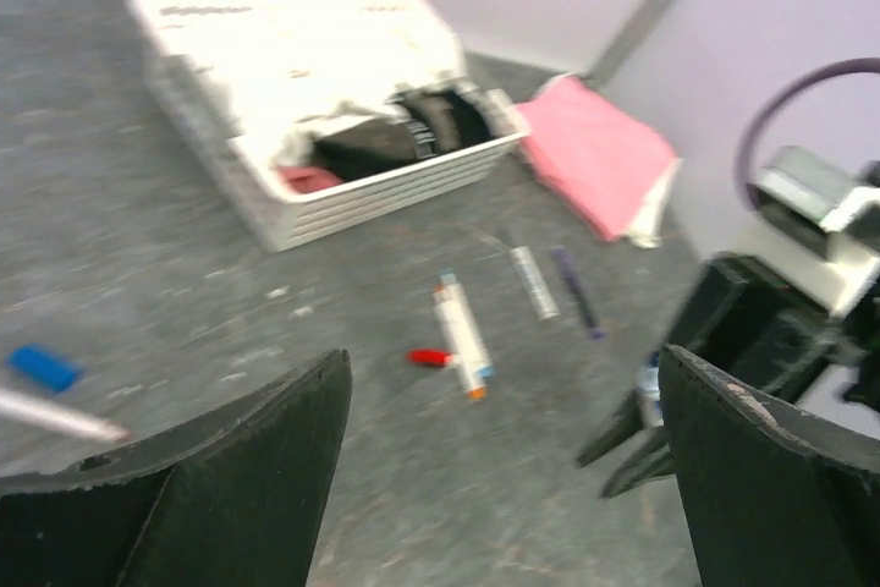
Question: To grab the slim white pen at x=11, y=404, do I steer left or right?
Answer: left

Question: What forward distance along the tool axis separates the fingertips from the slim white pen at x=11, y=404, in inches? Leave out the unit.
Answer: 2.4

